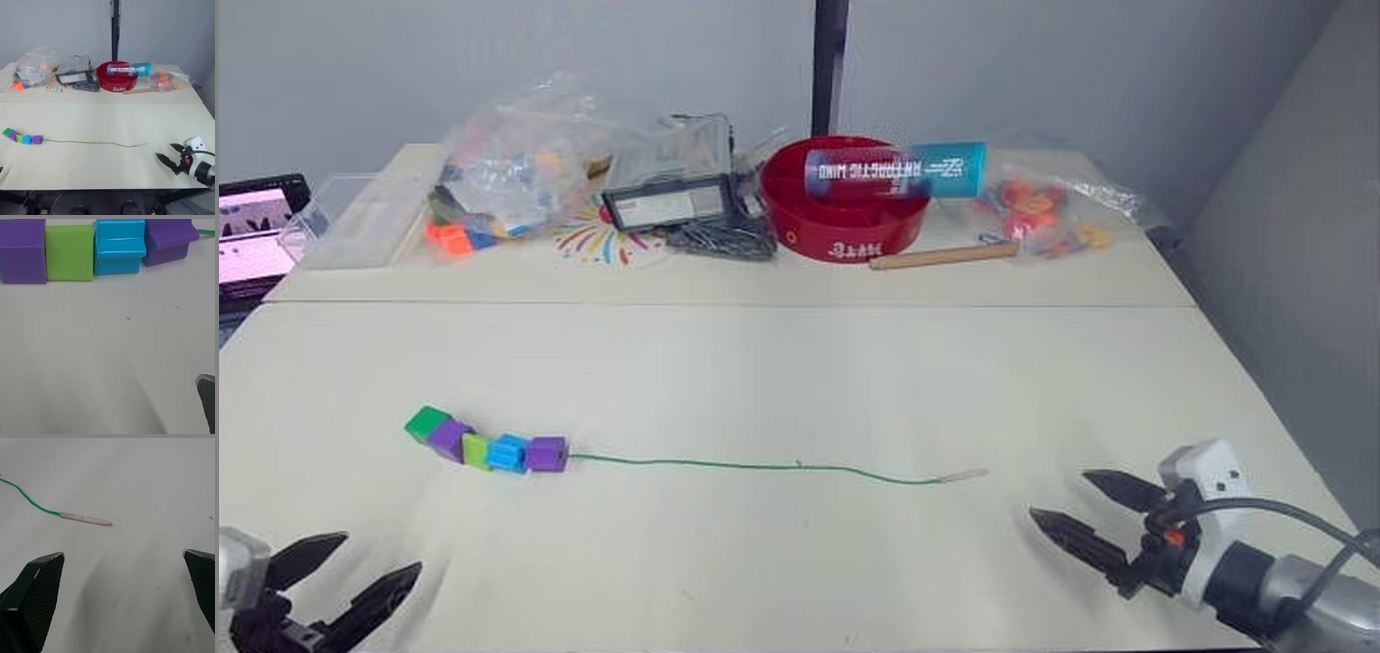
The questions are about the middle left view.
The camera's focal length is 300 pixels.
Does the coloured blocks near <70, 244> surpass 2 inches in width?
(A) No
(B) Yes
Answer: A
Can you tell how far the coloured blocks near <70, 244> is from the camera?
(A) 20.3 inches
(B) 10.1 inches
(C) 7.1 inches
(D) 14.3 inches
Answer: C
